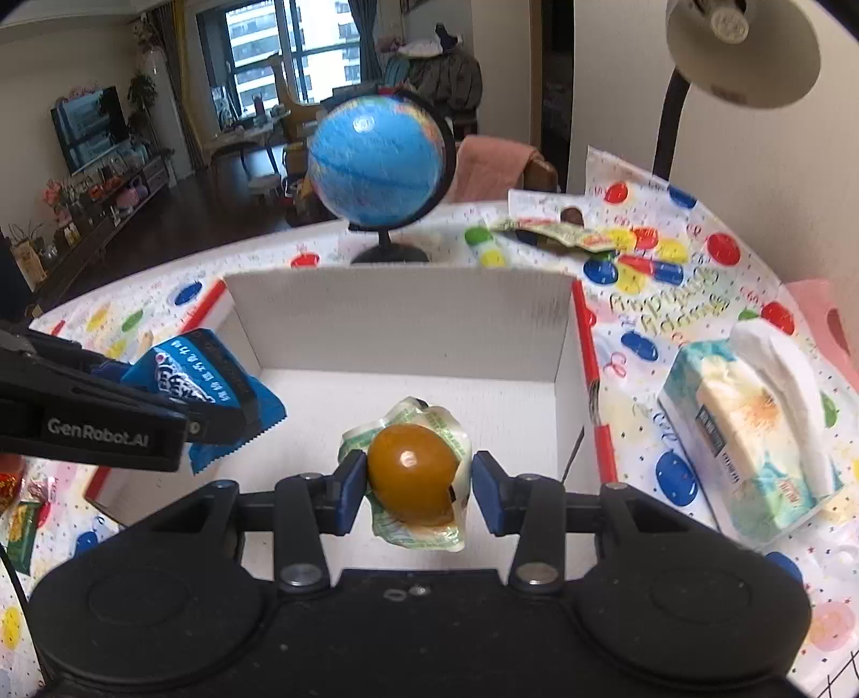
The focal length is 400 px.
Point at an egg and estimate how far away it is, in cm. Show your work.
Pixel: (409, 461)
Edge pixels: (406, 522), (415, 424)
Apparent size = sqrt((415 - 406)**2 + (522 - 424)**2) = 98 px
Actual size ~ 3.6 cm
Distance from the camera = focal length * actual size / apparent size = 400 * 3.6 / 98 = 14.7 cm
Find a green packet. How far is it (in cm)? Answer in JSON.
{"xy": [449, 536], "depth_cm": 13.9}
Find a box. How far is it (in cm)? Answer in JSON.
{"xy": [484, 345], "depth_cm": 31.3}
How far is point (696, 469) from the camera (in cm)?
24.5
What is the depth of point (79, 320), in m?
0.497
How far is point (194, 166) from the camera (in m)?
3.723
